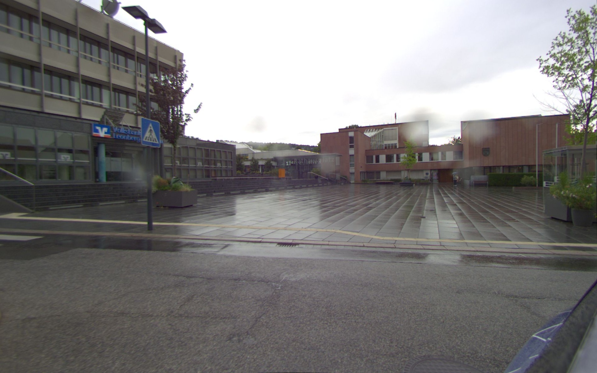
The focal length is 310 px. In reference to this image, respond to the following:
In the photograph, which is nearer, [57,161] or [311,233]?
[311,233]

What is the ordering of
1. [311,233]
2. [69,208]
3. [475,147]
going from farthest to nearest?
[475,147]
[69,208]
[311,233]

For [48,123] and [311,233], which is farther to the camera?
[48,123]

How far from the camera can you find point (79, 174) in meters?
20.3

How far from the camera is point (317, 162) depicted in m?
51.1

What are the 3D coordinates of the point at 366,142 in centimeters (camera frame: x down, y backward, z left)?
(-792, -6313, -1468)

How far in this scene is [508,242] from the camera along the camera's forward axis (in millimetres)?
7772

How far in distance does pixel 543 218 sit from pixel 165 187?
15.2 meters

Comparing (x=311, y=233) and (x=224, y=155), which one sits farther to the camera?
(x=224, y=155)

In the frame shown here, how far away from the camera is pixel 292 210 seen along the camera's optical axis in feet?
44.2

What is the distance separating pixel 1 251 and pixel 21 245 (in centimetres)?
87

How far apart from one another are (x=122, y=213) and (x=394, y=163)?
5575 centimetres

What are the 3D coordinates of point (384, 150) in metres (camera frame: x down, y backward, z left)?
(-6.23, -61.50, -17.85)

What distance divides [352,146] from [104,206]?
5647 centimetres

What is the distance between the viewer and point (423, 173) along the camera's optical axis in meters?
59.3

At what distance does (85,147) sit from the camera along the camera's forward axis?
67.4 ft

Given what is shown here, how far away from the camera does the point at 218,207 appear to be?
14.0m

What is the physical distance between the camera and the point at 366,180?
5686cm

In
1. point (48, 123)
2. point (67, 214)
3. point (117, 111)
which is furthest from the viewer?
point (117, 111)

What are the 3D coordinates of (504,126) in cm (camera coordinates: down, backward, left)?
(-800, -4566, -3100)

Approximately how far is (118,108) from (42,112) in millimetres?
7857

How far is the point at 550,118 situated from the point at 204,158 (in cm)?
4713

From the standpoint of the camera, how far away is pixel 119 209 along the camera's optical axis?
42.9ft
